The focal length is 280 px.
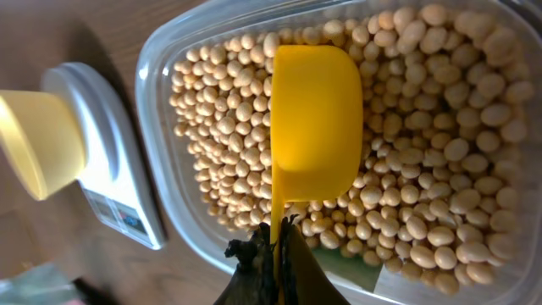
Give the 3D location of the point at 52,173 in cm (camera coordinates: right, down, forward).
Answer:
(-20.6, 2.1, 25.9)

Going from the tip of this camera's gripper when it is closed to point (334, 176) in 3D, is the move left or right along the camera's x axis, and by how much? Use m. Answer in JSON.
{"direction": "right", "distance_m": 0.023}

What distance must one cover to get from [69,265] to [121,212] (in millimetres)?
564

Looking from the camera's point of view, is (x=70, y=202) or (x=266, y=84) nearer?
(x=266, y=84)

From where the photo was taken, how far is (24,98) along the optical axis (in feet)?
0.838

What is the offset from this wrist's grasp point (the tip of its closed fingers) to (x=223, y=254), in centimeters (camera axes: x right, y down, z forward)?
(-2.3, 1.7, 4.4)

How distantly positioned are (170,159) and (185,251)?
0.205 m

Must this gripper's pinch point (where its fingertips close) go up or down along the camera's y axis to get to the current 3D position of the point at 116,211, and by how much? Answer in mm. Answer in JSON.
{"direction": "down", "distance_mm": 42}

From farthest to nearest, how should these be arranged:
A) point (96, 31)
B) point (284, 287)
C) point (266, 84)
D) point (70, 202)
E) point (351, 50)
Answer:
point (70, 202), point (96, 31), point (266, 84), point (351, 50), point (284, 287)

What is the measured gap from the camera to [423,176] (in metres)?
0.093

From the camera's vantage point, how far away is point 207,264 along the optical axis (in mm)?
293

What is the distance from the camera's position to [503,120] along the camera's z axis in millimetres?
73

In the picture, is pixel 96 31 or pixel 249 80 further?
pixel 96 31

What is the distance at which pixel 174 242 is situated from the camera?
0.323 metres

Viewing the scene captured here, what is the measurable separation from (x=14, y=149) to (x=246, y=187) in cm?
33.6

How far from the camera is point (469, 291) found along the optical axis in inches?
3.34

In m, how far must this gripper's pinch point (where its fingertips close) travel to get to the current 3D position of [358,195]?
0.044

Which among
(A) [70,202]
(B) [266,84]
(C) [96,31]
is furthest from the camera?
(A) [70,202]

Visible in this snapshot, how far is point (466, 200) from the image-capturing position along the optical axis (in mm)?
83

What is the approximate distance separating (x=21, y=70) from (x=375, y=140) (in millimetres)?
578

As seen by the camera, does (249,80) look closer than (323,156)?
No

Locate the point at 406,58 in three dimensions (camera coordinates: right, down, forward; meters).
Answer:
(0.042, -0.028, 0.083)

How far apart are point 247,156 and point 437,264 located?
8.3 centimetres

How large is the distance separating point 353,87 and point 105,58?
0.929 feet

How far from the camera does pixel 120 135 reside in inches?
10.74

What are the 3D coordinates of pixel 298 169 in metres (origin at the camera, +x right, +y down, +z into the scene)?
(0.010, 0.006, 0.095)

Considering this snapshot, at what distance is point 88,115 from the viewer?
259 mm
